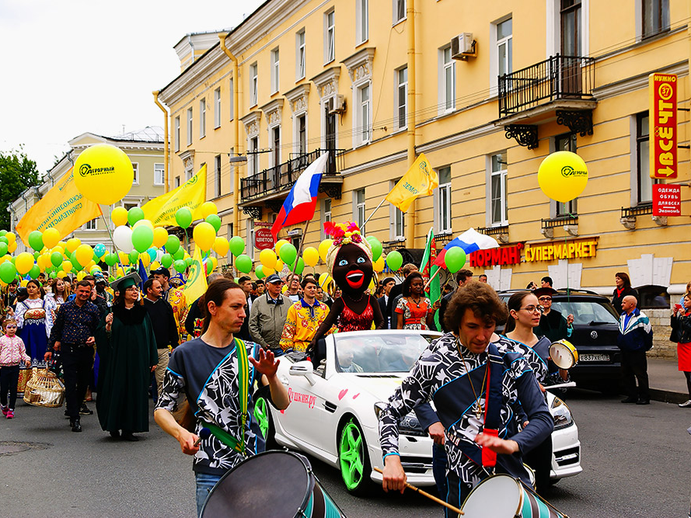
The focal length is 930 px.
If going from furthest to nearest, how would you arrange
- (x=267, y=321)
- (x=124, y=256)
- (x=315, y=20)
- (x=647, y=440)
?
(x=315, y=20), (x=124, y=256), (x=267, y=321), (x=647, y=440)

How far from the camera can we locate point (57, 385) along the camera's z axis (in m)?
11.8

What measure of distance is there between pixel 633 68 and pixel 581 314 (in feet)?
22.6

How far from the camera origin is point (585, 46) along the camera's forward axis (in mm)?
20259

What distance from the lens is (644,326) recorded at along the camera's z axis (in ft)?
44.5

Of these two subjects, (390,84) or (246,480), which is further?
(390,84)

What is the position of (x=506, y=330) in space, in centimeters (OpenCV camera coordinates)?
(107, 48, 617)

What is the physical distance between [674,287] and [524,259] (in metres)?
4.65

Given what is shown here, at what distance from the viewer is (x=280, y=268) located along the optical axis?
882 inches

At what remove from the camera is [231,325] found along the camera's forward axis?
4278mm

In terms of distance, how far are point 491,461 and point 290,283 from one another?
996cm

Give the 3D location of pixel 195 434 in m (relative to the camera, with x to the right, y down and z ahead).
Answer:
(-0.67, 0.79, 4.17)

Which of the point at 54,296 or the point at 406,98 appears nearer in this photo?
the point at 54,296

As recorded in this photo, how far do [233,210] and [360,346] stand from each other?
34444 mm

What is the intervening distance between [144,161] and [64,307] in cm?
5913

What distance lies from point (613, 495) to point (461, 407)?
156 inches

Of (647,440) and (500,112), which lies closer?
(647,440)

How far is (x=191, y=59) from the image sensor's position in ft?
169

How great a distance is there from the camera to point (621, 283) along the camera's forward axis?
50.0 ft

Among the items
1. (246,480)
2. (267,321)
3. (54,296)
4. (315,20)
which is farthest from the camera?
(315,20)

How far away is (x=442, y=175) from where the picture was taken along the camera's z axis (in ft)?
85.0

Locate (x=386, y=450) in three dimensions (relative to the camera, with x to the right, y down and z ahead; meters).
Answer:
(0.18, 0.83, 4.00)

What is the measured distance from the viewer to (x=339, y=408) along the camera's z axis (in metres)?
7.76
